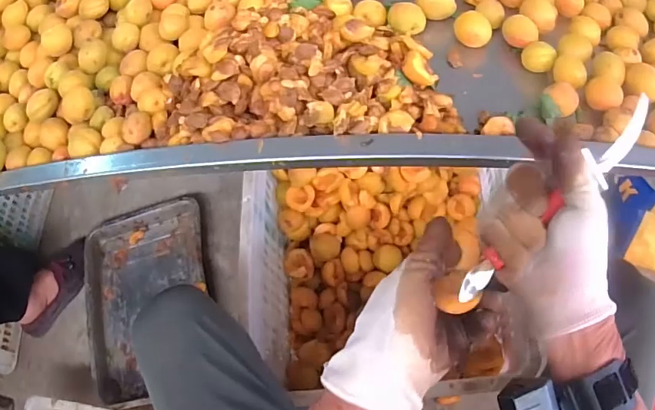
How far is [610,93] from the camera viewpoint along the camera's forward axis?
1.500 ft

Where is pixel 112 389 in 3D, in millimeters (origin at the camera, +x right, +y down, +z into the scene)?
(-443, 345, 822)

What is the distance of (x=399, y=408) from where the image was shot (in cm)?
27.1

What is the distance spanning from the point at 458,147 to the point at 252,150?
19.0 cm

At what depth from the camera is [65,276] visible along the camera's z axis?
90.0cm

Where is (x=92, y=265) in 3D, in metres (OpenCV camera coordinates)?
(-0.514, 0.112, 0.928)

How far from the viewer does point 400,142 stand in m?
0.424

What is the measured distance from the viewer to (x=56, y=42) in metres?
0.561

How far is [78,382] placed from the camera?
2.766 feet

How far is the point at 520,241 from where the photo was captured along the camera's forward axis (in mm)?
283

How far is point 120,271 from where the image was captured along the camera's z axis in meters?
0.950

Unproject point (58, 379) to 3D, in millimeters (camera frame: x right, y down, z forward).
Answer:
(-601, 345, 856)

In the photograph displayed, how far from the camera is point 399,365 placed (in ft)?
0.900
